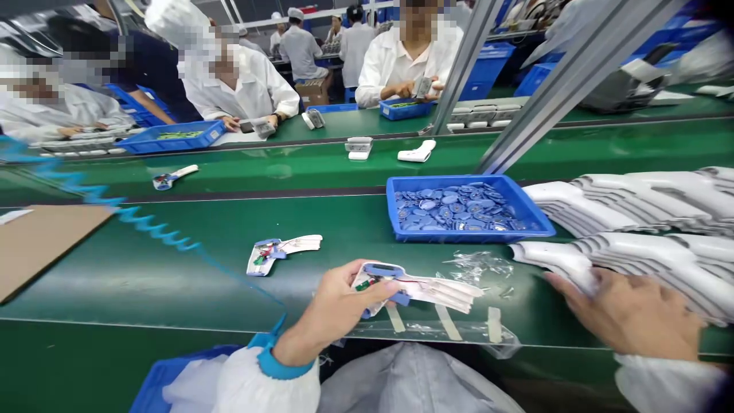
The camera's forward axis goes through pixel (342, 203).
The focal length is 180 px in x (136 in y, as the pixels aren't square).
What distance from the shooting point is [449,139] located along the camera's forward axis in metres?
0.64

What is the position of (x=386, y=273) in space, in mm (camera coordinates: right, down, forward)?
(54, 114, 221)

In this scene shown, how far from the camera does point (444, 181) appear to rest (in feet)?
1.32

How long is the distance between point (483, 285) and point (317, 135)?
34.13 inches

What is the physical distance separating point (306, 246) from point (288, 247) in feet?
0.12

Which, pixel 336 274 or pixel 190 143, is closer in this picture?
pixel 336 274

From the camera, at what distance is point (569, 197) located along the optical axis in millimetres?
322

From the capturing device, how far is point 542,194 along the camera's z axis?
1.089ft

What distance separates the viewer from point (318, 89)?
7.968ft

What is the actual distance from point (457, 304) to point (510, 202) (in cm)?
29.0

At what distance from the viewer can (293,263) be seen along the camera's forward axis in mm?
359

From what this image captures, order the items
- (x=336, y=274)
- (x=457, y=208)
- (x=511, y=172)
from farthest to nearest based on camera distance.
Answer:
(x=511, y=172), (x=457, y=208), (x=336, y=274)

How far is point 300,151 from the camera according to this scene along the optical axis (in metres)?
1.26

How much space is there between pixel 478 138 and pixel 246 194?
2.782 ft

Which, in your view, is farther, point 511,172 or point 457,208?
point 511,172

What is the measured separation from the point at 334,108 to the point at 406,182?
58.25 inches

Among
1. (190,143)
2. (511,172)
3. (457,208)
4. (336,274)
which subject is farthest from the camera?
(511,172)

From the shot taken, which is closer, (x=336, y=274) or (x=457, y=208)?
(x=336, y=274)

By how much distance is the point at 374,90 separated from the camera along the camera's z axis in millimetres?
864

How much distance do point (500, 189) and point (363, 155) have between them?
0.38 meters

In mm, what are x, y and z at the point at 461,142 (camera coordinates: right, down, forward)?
(424, -292, 635)

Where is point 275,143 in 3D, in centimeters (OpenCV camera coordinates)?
(-27.6, -33.1, 73.6)

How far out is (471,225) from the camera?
33.5 centimetres
